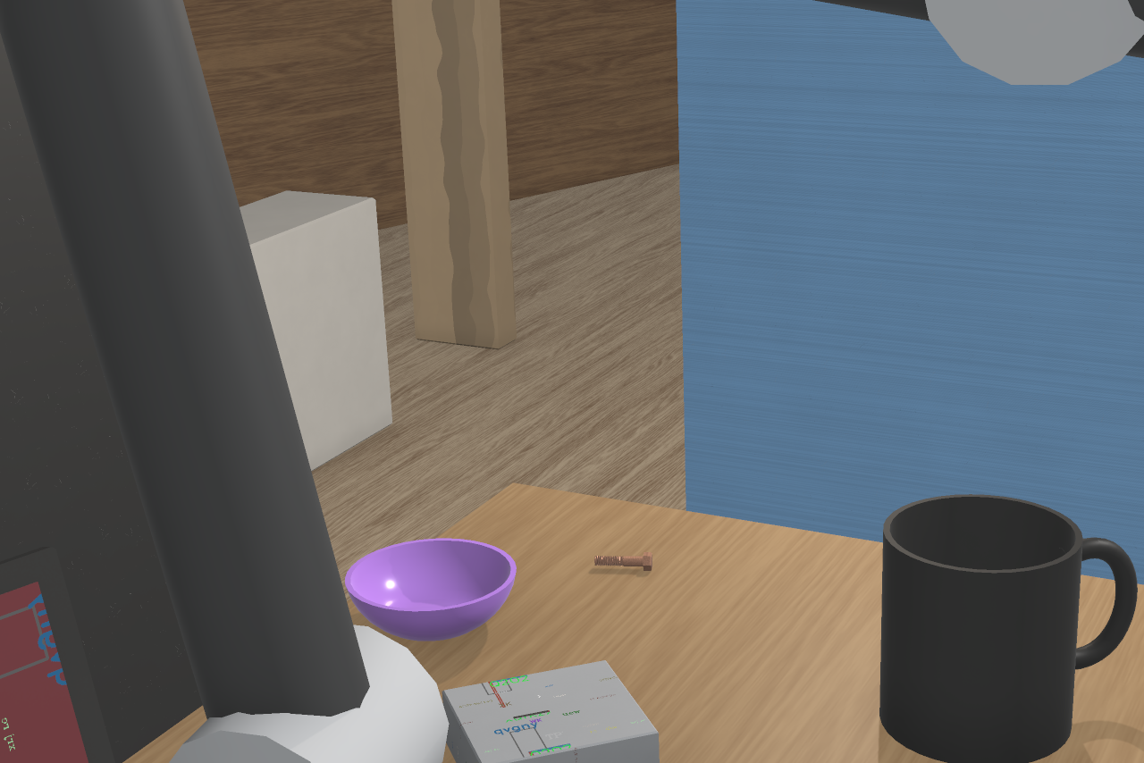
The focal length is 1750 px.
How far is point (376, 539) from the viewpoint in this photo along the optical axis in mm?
2685

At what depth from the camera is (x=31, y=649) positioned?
560mm

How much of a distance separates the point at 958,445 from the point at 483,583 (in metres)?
0.480

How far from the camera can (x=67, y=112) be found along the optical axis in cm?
54.3

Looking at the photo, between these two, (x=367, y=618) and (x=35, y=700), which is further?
(x=367, y=618)

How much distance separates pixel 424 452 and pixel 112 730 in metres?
1.797

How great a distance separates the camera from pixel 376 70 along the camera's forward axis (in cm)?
448.0

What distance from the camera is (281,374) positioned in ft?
1.942

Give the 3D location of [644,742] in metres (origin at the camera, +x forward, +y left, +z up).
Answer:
(0.770, -0.032, -0.159)

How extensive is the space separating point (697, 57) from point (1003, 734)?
0.662 m

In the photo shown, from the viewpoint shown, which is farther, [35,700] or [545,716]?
[545,716]

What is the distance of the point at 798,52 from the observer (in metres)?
1.262

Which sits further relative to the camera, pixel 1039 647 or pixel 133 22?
pixel 1039 647

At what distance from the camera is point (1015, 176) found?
1217mm

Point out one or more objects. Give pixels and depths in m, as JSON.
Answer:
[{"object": "bowl", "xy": [431, 587], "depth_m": 0.967}]

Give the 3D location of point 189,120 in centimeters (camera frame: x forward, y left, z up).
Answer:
(55.7, 12.2, 8.3)

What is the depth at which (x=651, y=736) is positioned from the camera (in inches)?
30.34

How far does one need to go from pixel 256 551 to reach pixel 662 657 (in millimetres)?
358
